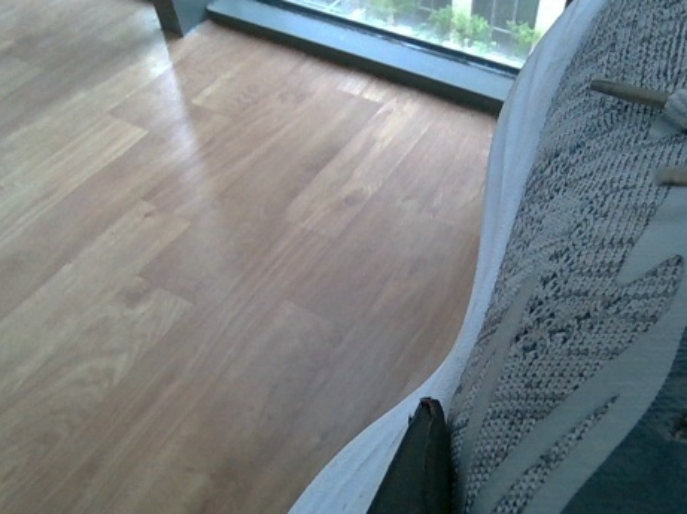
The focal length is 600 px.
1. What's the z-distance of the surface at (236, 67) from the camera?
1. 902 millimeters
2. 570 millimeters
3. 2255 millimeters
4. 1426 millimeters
4.
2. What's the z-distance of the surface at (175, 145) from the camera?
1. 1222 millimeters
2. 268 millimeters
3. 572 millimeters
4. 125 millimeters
1.
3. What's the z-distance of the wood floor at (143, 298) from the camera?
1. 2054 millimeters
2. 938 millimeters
2.
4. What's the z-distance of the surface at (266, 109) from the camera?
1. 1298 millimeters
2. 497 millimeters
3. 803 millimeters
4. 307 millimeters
1.
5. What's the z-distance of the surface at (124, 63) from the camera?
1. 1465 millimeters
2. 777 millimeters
1.
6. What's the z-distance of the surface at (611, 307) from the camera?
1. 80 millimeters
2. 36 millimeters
1.
